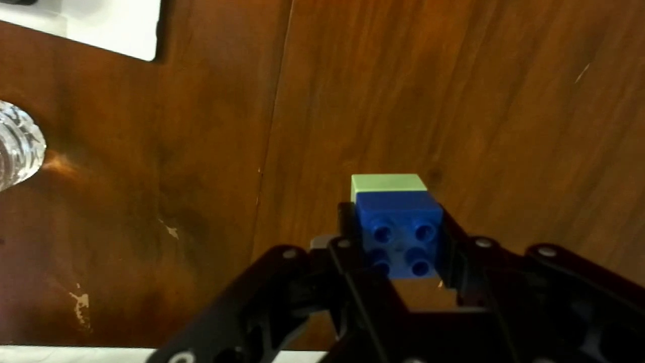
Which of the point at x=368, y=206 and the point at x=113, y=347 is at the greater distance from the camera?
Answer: point at x=113, y=347
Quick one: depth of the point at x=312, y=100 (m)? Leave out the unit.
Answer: 0.276
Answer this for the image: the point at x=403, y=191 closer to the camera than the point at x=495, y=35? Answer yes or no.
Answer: Yes.
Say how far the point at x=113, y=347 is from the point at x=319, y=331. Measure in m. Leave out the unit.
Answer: 0.208
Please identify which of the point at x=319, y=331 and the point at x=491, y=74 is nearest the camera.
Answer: point at x=491, y=74
